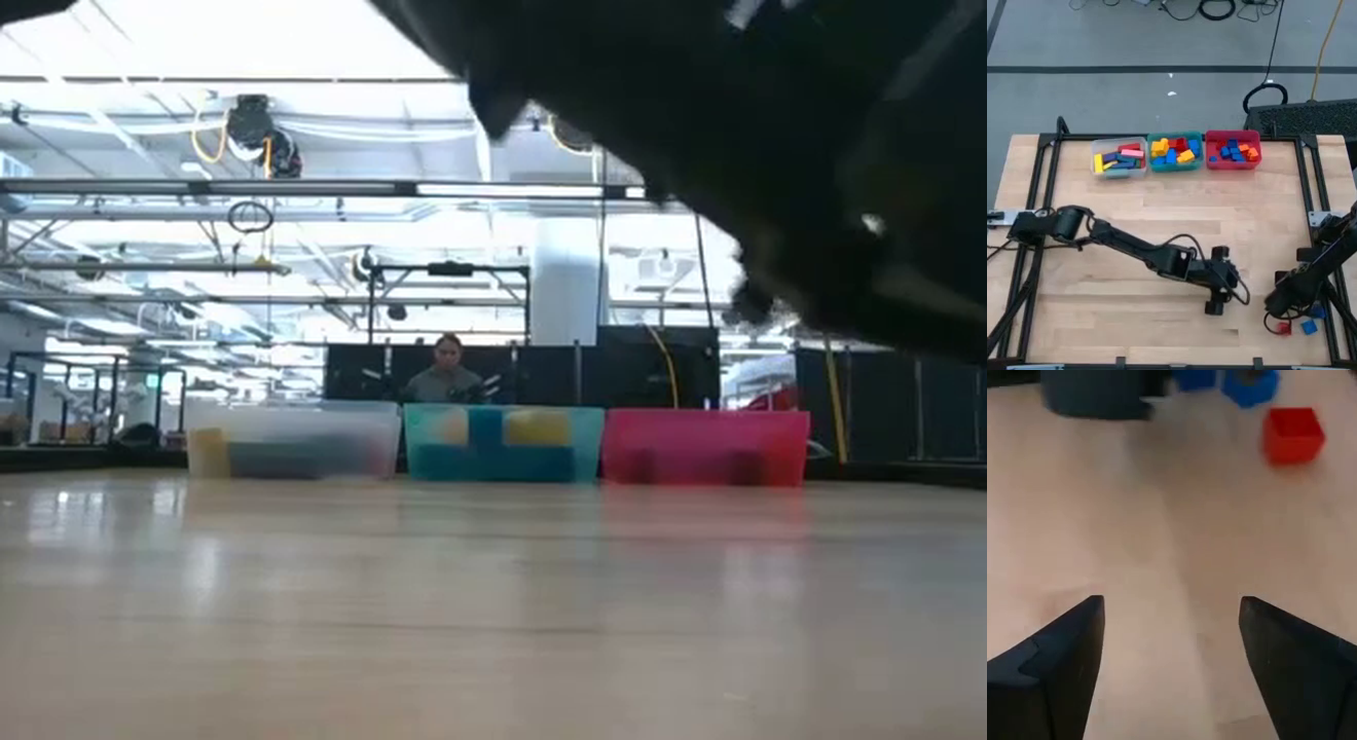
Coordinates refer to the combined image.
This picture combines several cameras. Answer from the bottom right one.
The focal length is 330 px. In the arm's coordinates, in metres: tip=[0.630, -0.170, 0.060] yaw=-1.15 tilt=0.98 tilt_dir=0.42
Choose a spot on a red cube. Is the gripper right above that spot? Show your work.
Red cube: at (1291, 432)
Spot straight below the gripper: (1164, 666)
Error right in the image ≈ 0.087 m
Error up in the image ≈ 0.142 m
Image right, in the arm's axes = (cos(yaw), sin(yaw)) = (cos(-1.15), sin(-1.15)) = (0.408, -0.913)
Image up, in the arm's axes = (-sin(yaw), cos(yaw)) = (0.913, 0.408)
Move = error right × image right + error up × image up = 0.087 × (0.408, -0.913) + 0.142 × (0.913, 0.408) = (0.165, -0.021) m
New position = tip + move = (0.630, -0.170) + (0.165, -0.021) = (0.795, -0.191) m
Length of the move = √(0.165² + (-0.021)²) = 0.166 m
Lined up (within 0.02 m)? 0.166 ≥ 0.02, so no
